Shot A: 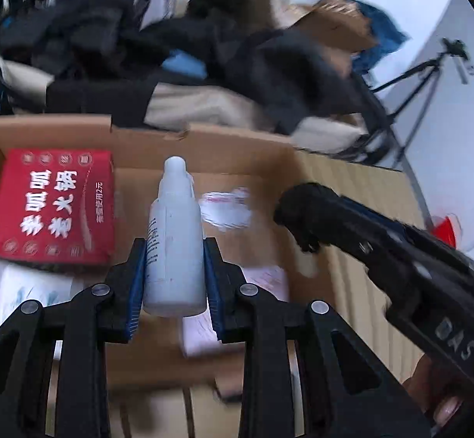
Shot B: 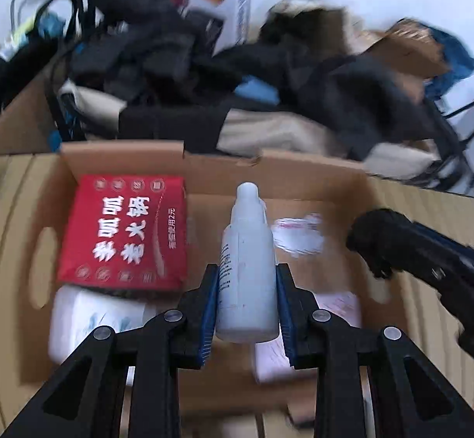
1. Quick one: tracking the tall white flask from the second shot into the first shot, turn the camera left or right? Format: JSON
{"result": "left"}
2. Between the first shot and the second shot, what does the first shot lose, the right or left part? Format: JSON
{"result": "left"}
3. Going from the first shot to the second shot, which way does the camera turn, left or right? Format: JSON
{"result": "left"}
